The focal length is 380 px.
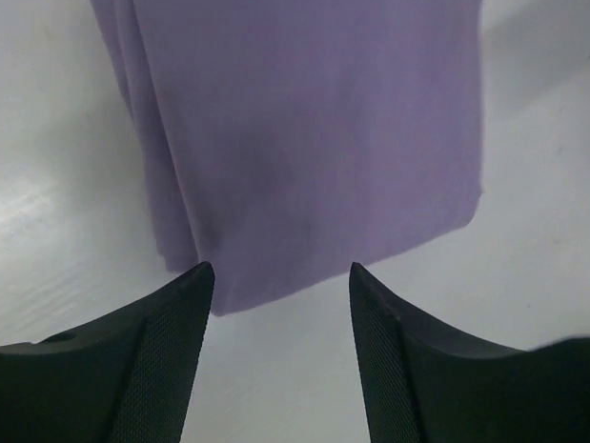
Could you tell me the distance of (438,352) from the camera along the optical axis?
0.213 feet

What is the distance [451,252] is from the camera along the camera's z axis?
0.319 metres

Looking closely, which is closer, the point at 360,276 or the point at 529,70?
the point at 360,276

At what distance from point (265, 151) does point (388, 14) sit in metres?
0.101

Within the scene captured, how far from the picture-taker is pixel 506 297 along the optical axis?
0.370 m

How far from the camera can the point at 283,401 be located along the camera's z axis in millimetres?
275

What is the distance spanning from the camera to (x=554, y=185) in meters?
0.363

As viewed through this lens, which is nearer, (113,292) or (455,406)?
(455,406)

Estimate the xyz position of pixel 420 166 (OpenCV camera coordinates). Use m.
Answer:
(0.083, -0.036, 0.247)

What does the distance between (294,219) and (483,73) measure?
0.201 meters

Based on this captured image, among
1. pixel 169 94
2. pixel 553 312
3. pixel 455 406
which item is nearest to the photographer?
pixel 455 406

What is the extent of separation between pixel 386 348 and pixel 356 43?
16.8cm

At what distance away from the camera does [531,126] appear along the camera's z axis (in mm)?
329

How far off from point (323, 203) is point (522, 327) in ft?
1.026

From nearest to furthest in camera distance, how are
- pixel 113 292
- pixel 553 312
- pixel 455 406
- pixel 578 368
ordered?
pixel 578 368
pixel 455 406
pixel 113 292
pixel 553 312

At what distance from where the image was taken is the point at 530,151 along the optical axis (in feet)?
1.100

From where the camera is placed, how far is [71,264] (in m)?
0.193

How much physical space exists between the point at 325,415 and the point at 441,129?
235 millimetres

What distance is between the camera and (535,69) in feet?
1.034

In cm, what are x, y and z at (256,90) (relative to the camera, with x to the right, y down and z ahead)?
(-1.9, -6.4, 18.4)

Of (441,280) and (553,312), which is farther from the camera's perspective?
(553,312)

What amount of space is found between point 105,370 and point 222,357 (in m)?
0.191

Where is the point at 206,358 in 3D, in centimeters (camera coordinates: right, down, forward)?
(-5.7, 8.9, 24.0)
